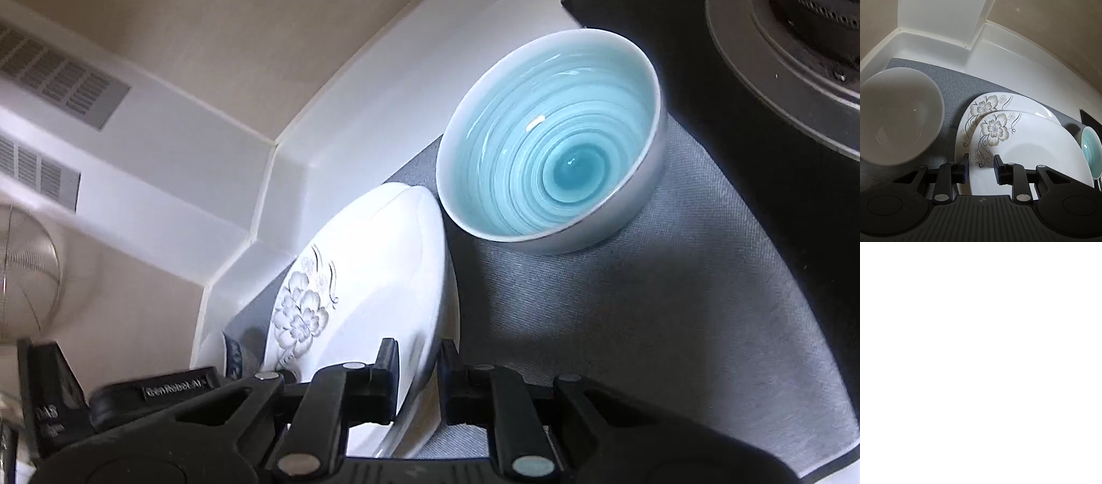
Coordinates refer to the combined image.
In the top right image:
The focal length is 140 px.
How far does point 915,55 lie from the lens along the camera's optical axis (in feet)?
0.70

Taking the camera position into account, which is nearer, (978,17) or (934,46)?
(978,17)

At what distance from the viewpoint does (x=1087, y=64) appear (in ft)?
0.98

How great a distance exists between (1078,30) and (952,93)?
341mm

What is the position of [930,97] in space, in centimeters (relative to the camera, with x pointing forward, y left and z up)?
(14.6, 5.6, 2.6)

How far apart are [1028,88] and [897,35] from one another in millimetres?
285

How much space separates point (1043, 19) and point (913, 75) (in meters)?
0.31

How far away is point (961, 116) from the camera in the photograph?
0.660ft

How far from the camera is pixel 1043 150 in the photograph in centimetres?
18.4

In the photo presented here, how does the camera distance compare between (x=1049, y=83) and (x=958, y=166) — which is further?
(x=1049, y=83)

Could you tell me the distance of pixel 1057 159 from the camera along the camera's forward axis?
7.33 inches

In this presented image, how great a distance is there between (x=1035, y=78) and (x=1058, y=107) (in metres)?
0.09

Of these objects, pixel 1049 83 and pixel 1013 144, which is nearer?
pixel 1013 144

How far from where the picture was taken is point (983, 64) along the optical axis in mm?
276

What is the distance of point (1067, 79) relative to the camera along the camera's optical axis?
0.36 meters

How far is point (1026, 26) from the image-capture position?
272 mm

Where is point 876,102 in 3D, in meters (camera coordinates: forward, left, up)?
(0.131, 0.123, 0.022)
